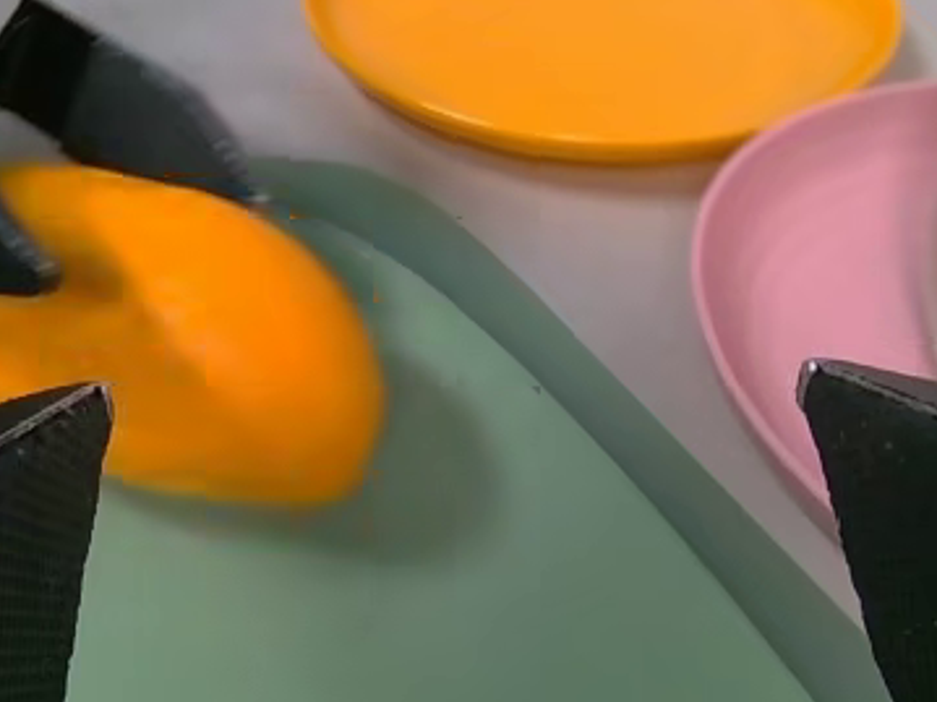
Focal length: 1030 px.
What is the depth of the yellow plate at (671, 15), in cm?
33.2
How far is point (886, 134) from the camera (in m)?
0.28
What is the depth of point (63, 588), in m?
0.09
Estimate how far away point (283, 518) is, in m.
0.21
